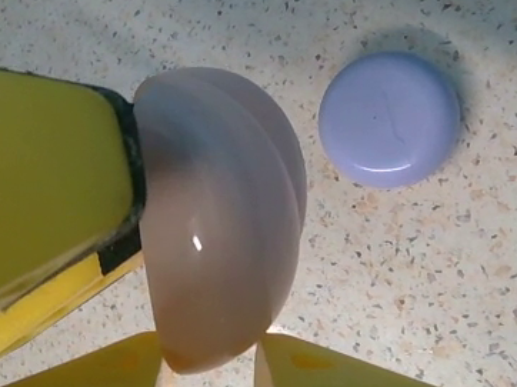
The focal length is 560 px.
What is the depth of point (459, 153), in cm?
19.6
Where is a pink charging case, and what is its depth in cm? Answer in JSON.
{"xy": [217, 219], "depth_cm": 7.8}
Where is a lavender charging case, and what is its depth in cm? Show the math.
Position in the image: (389, 119)
Endpoints: (319, 119), (460, 119)
Size in pixels = 460 - 319 = 141 px
Physical size ≈ 4.8 cm
Depth = focal length · physical size / size in pixels = 560 · 4.8 / 141 = 19.1 cm
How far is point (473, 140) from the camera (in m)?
0.19
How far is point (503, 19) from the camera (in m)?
0.19
